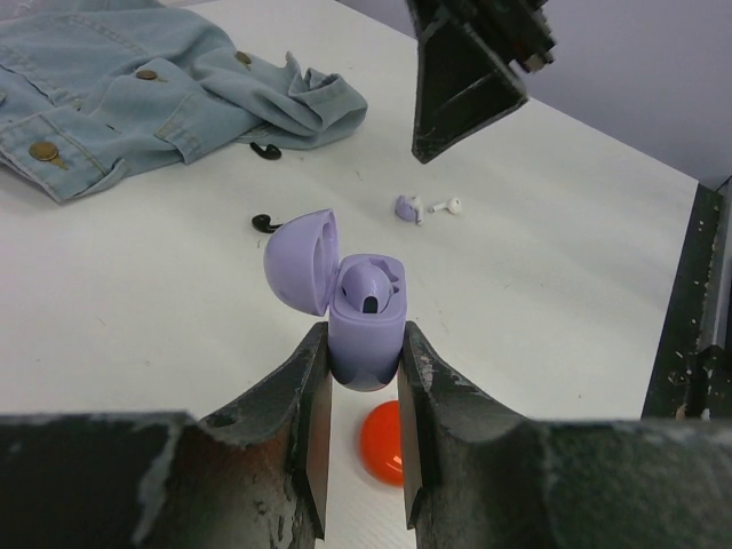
- Looking at this photo, what's the depth of the spot at pixel (678, 372)?
- about 36.9 cm
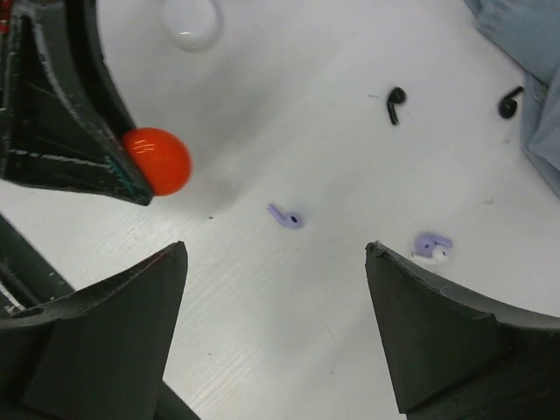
- Looking at this photo, what's the depth of the spot at pixel (417, 98)?
- about 30.3 cm
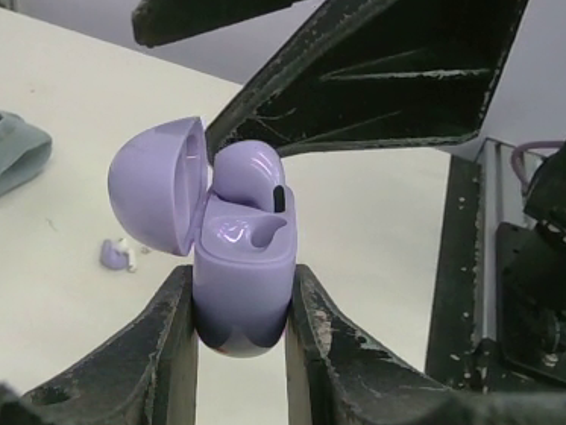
- Looking at this photo, what's the depth of the spot at pixel (144, 269)?
- about 44.7 cm
